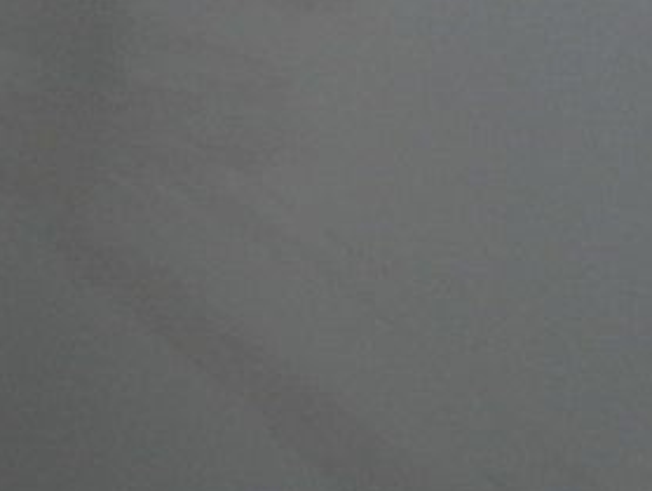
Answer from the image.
Question: How far does the camera sit from the surface at (357,167)? In cm, please. Answer in a sentence.
Answer: Relative to the camera, the surface at (357,167) sits at a depth of 38.5 centimeters.

Question: Compute the norm of the vector from the surface at (643,106) to the surface at (71,341). In cm, please. Answer in a sentence.
Answer: The Euclidean distance from the surface at (643,106) to the surface at (71,341) measures 21.8 centimeters.

Question: How far are the surface at (287,452) and the surface at (650,203) from each other? In cm, please. Answer in a sentence.
Answer: The actual distance between the surface at (287,452) and the surface at (650,203) is close to 15.5 centimeters.

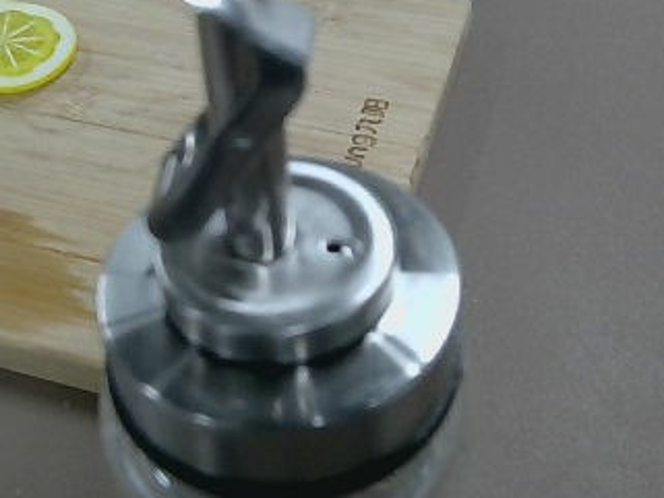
Question: How far does the camera sit from the surface at (263,449)? In cm, please. Answer in a sentence.
Answer: Relative to the camera, the surface at (263,449) sits at a depth of 12.0 centimeters.

Question: Compute the norm of the vector from the surface at (505,96) to the surface at (439,149). In cm, please. Answer in a sentence.
Answer: The Euclidean distance from the surface at (505,96) to the surface at (439,149) measures 4.7 centimeters.

Question: How far are the surface at (263,449) and the surface at (509,73) from each other? In cm, please. Answer in a sentence.
Answer: The actual distance between the surface at (263,449) and the surface at (509,73) is close to 33.9 centimeters.

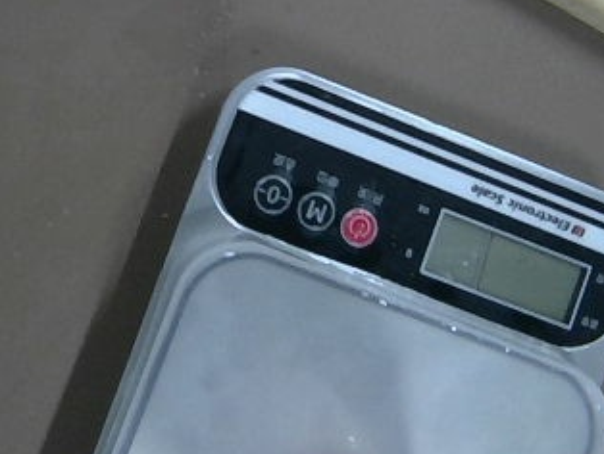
Question: How far does the camera sit from the surface at (85,12)? In cm, please. Answer in a sentence.
Answer: Relative to the camera, the surface at (85,12) sits at a depth of 27.4 centimeters.

Question: Compute the norm of the vector from the surface at (85,12) to the surface at (591,283). In cm, please. Answer in a sentence.
Answer: The Euclidean distance from the surface at (85,12) to the surface at (591,283) measures 18.5 centimeters.

Question: How far are the surface at (408,177) and the surface at (489,414) from each other? In cm, please. Answer in a sentence.
Answer: The actual distance between the surface at (408,177) and the surface at (489,414) is close to 7.5 centimeters.

